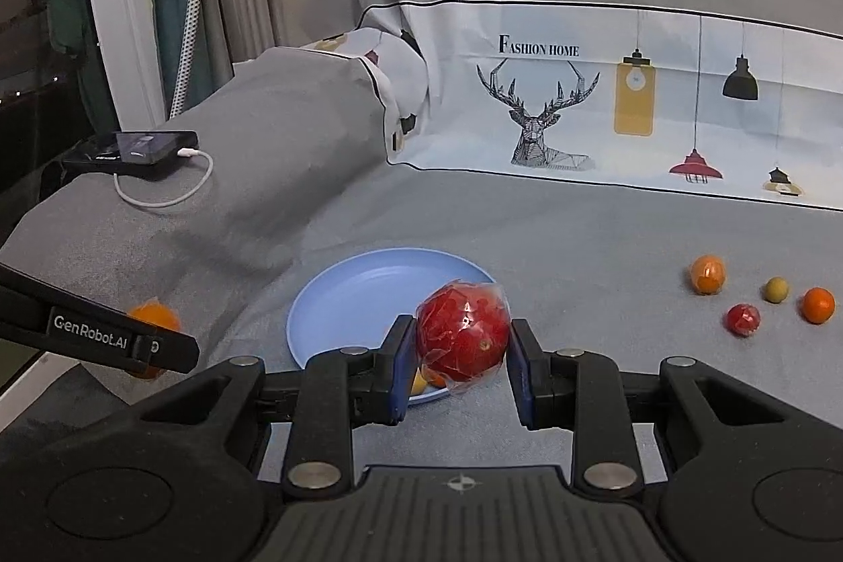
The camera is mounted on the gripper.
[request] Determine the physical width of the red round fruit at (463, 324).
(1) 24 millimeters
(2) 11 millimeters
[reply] 1
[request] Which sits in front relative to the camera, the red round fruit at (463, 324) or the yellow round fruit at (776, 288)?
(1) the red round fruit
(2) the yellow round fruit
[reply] 1
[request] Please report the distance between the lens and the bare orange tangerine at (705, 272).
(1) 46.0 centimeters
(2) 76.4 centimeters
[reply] 1
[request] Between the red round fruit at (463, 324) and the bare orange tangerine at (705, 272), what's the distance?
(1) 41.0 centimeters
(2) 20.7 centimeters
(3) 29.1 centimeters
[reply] 1
